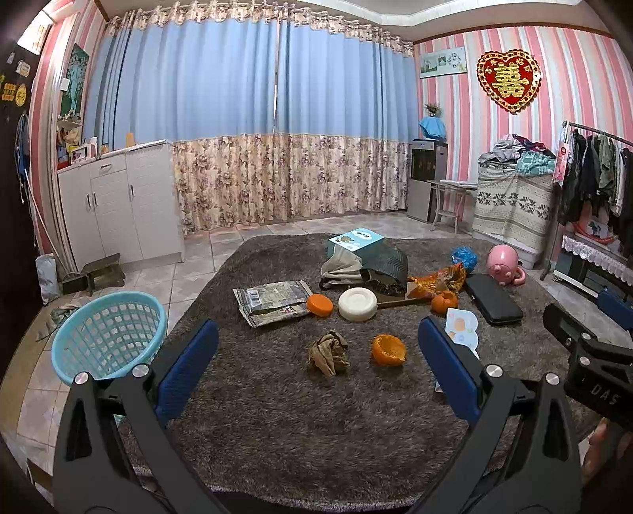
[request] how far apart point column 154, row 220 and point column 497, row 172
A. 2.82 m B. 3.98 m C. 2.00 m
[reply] A.
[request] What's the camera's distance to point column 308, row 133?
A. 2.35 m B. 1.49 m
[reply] A.
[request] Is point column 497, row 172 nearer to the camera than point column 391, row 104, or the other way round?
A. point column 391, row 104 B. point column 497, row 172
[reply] B.
